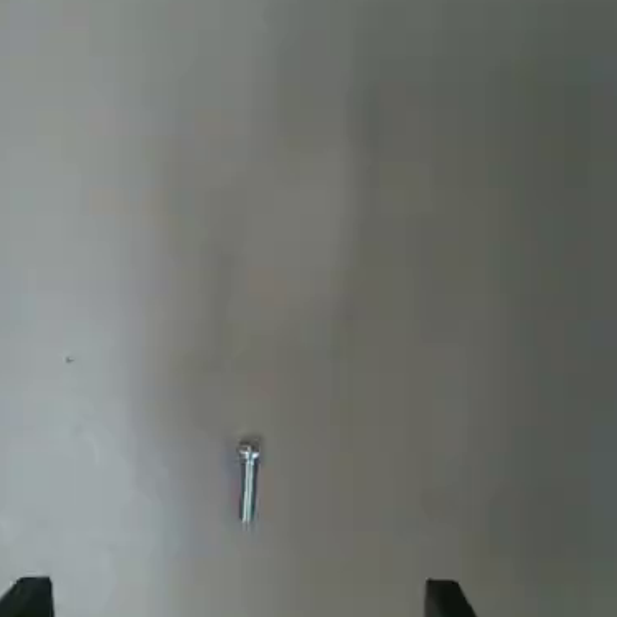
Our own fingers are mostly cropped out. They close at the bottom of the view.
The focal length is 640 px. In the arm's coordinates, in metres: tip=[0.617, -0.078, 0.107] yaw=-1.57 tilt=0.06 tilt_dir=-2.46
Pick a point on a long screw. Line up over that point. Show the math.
Long screw: at (246, 480)
Where the gripper would land: (251, 460)
Error right in the picture ≈ -0.002 m
Error up in the picture ≈ -0.009 m
Picture right, in the arm's axes = (cos(yaw), sin(yaw)) = (cos(-1.57), sin(-1.57)) = (0.001, -1.000)
Picture up, in the arm's axes = (-sin(yaw), cos(yaw)) = (1.000, 0.001)
Move = error right × picture right + error up × picture up = -0.002 × (0.001, -1.000) + (-0.009) × (1.000, 0.001) = (-0.009, 0.002) m
Target = tip + move = (0.617, -0.078) + (-0.009, 0.002) = (0.608, -0.076) m
Length of the move = √((-0.009)² + 0.002²) = 0.009 m
Lined up already (within 0.02 m)? 0.009 < 0.02, so yes
